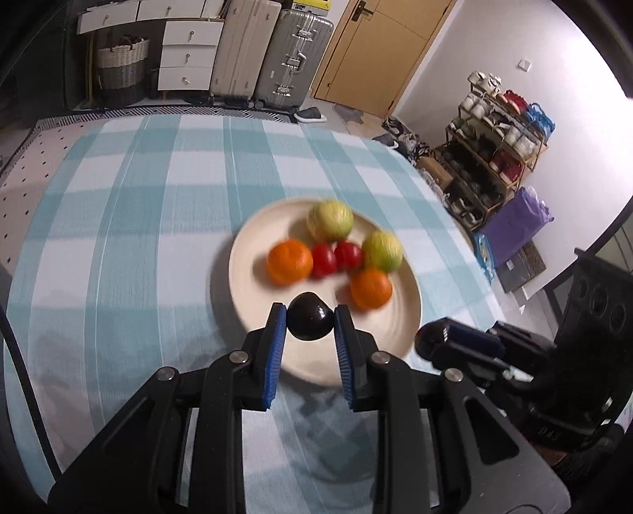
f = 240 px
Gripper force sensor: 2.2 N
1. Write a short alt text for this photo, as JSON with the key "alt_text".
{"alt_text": "A black gripper holds a dark round item over a plate of fruit on a checked tablecloth, with suitcases and a door in the background."}
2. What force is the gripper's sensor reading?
2.2 N
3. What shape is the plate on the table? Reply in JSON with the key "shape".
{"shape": "round"}
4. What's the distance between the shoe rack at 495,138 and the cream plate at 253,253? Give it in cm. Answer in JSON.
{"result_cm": 188.7}
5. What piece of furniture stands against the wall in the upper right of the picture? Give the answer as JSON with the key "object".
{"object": "shoe rack"}
